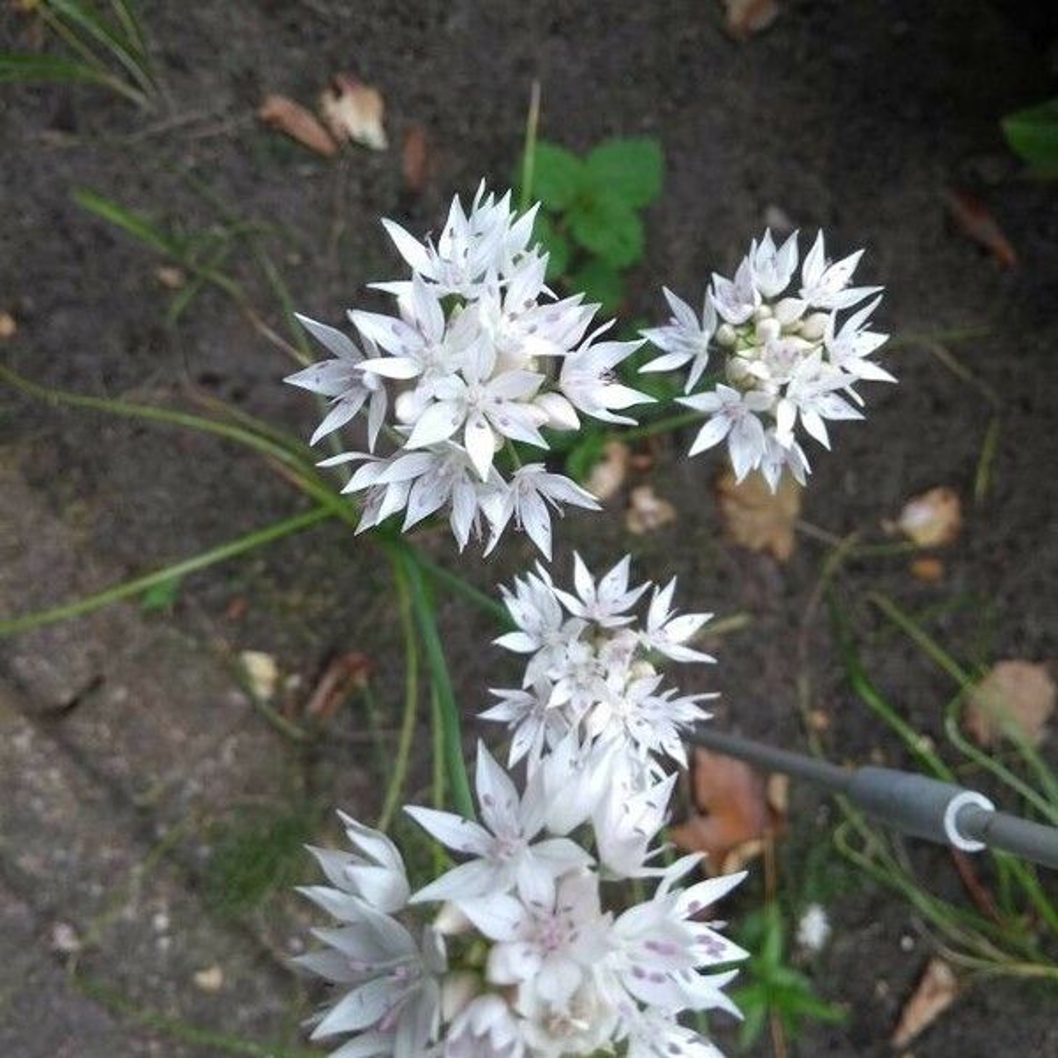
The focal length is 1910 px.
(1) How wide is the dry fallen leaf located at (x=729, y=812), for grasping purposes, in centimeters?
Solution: 2.5 cm
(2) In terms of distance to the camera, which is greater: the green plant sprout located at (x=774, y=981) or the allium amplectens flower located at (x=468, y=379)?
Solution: the green plant sprout
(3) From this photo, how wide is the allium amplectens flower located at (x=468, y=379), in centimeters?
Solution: 5.3 cm
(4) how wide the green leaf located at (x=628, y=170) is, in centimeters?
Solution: 1.6 cm
